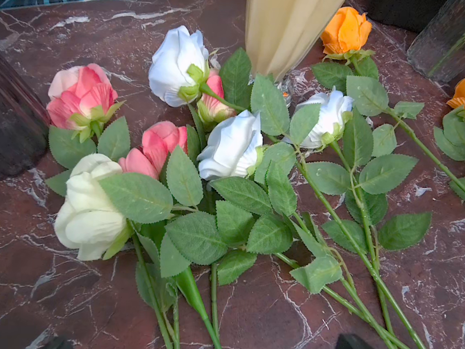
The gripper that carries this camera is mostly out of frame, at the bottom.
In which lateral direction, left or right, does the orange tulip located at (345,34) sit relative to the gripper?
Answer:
right
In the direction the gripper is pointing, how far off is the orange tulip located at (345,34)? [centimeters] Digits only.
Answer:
37.1
